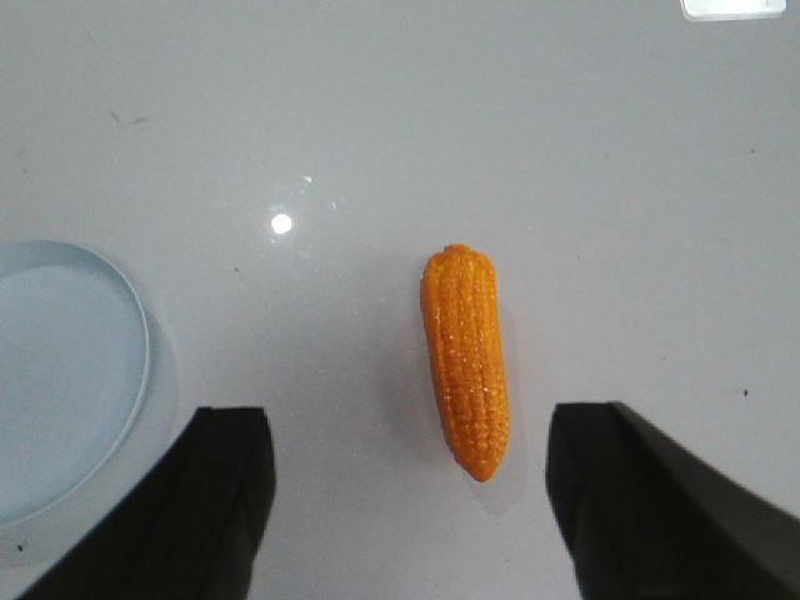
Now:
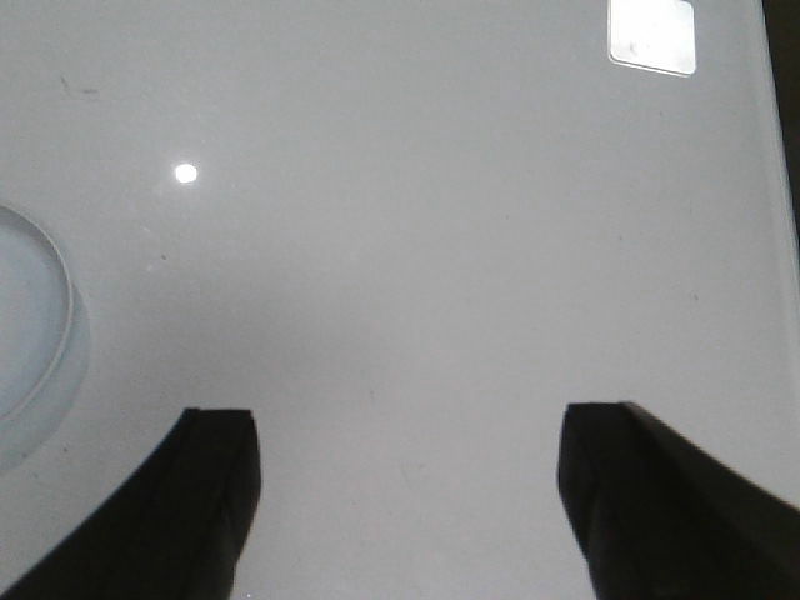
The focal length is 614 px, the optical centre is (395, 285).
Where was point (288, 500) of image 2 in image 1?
[410, 511]
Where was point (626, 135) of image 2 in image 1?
[731, 31]
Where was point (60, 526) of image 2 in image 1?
hidden
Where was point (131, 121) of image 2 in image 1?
[183, 139]
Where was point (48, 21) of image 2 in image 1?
[91, 62]
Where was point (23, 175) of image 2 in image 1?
[87, 213]
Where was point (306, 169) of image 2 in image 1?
[368, 147]
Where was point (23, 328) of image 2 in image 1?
[106, 365]
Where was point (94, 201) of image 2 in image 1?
[158, 225]
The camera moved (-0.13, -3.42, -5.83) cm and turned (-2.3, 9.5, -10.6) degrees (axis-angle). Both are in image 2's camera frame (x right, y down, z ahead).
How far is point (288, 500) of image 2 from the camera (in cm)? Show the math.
In image 1: (410, 511)
Lens distortion: small
With the camera's turn undone = (410, 511) rotated by (2.3, -9.5, 10.6) degrees = (269, 476)
Shift in y = 476 - 500 = -24 px
Pixels from centre = 476 - 285 = 191 px
Depth = (focal length * move down - pixels from centre * move ahead) / shift = (614 * (-3.42) - 191 * (-5.83)) / (-24) = (-2099.88 - (-1113.53)) / (-24) = -986.35 / (-24) = 41.1 cm
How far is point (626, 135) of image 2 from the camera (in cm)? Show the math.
In image 1: (731, 31)
Lens distortion: small
With the camera's turn undone = (731, 31) rotated by (2.3, -9.5, 10.6) degrees = (652, 76)
Shift in y = 76 - 135 = -59 px
Pixels from centre = 76 - 285 = -209 px
Depth = (focal length * move down - pixels from centre * move ahead) / shift = (614 * (-3.42) - (-209) * (-5.83)) / (-59) = (-2099.88 - 1218.47) / (-59) = -3318.35 / (-59) = 56.2 cm
